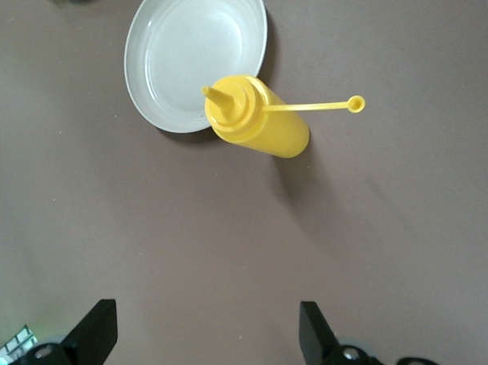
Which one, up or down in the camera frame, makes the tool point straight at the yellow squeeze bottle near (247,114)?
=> Up in the wrist-cam view.
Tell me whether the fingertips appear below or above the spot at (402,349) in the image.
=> In the image, the fingertips are above the spot at (402,349).
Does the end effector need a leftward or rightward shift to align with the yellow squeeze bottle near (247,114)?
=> Pretty sure it's right.
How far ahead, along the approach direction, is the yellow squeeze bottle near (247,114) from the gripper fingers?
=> 54 mm ahead.
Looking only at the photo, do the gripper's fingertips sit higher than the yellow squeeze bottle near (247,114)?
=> No.
